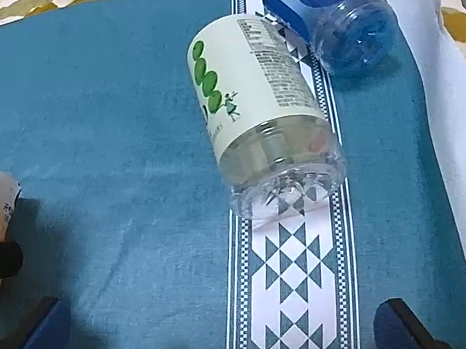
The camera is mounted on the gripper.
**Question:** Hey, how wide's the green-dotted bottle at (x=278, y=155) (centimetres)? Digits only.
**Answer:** 5.7

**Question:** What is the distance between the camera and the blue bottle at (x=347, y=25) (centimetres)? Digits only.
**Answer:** 19.8

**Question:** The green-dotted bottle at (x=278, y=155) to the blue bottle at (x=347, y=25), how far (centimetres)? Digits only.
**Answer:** 10.7

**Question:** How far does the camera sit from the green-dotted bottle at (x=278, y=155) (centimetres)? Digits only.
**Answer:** 17.0

